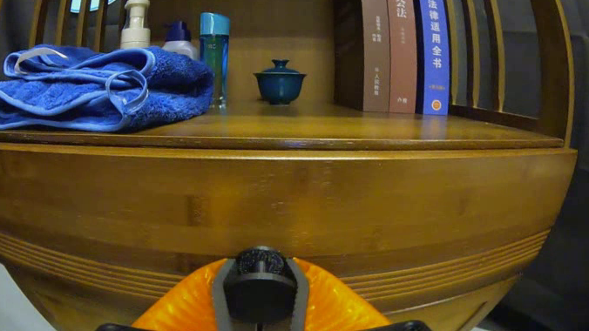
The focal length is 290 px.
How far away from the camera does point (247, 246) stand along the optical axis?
0.15m

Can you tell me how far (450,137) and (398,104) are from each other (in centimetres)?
17.9

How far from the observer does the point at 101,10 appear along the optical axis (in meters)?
0.30

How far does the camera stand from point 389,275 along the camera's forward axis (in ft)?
0.54

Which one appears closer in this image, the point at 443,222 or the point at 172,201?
the point at 172,201

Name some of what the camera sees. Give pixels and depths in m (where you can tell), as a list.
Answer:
- teal lidded cup (280, 81): 0.360 m
- blue bottle (214, 57): 0.330 m
- folded blue towel (96, 88): 0.143 m
- pump bottle (135, 25): 0.301 m
- countertop (327, 130)
- round black knob (260, 291): 0.115 m

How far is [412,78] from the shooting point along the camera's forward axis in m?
0.33

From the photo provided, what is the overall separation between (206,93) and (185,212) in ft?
0.64

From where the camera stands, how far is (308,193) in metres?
0.14

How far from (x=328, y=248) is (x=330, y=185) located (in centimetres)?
4.3

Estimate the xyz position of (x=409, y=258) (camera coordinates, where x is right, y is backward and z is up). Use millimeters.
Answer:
(74, -164, -68)

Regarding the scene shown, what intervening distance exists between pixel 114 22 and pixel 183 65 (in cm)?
31.7

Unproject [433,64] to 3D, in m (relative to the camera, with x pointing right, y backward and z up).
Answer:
(0.184, -0.317, 0.145)

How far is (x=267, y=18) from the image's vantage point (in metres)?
0.43

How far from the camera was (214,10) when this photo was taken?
415mm

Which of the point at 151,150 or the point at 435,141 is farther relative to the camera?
the point at 435,141

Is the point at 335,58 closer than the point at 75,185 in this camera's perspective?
No

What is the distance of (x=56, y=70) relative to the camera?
0.15 metres
